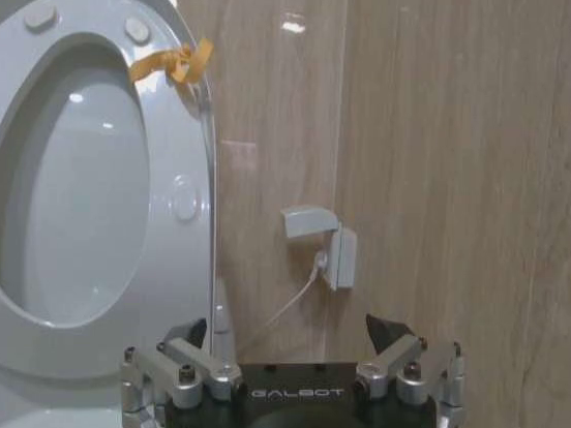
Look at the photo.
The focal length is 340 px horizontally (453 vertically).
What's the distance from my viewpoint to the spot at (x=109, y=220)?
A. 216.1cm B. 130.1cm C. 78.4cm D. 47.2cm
D.
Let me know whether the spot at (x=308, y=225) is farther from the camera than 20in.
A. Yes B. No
A.
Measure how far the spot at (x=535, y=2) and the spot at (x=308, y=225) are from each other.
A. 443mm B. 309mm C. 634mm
A.
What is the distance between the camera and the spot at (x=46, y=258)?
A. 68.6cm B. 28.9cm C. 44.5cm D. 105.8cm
C.
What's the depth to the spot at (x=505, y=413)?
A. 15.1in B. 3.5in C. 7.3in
A.
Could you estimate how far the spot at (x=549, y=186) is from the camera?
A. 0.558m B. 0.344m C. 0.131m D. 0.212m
B.
